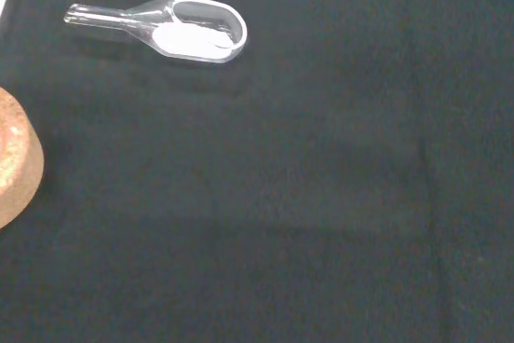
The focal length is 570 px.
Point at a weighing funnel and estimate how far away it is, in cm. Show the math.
Location: (184, 26)
Edge pixels: (69, 8), (247, 38)
Span in pixels = sqrt((247 - 69)^2 + (38 - 8)^2) = 181 px
Actual span ≈ 11.2 cm
Distance = focal length * actual span / span in pixels = 570 * 11.2 / 181 = 35.3 cm
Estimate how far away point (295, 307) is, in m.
0.28
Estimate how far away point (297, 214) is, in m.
0.30
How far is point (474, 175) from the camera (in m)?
0.32
